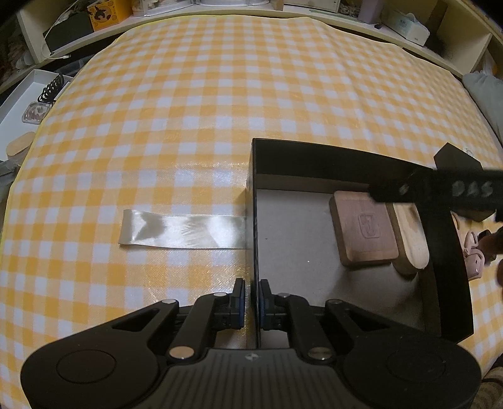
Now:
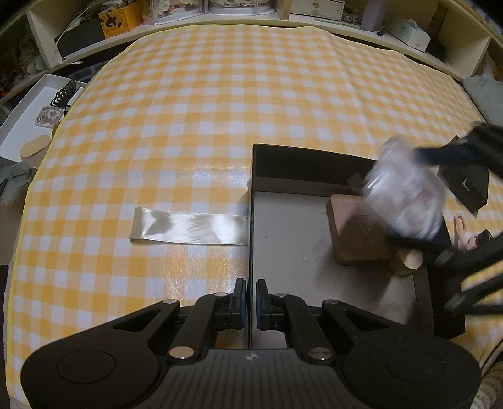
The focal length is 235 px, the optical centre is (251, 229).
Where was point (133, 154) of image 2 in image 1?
[113, 152]
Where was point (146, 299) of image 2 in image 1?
[125, 309]
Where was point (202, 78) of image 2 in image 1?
[189, 70]
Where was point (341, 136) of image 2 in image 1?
[336, 131]
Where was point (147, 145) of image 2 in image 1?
[128, 142]
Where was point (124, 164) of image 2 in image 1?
[103, 163]
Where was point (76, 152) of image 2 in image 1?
[56, 151]
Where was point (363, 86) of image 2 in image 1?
[359, 79]
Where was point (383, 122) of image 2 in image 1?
[381, 117]
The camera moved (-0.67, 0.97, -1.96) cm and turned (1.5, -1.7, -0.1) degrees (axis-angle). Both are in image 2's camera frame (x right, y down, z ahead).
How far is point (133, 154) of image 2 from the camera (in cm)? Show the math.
In image 1: (113, 152)
Lens distortion: too large to triangulate
Depth ≈ 25.0 cm
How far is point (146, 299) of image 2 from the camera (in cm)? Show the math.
In image 1: (125, 309)
Lens distortion: too large to triangulate
Depth ≈ 19.4 cm
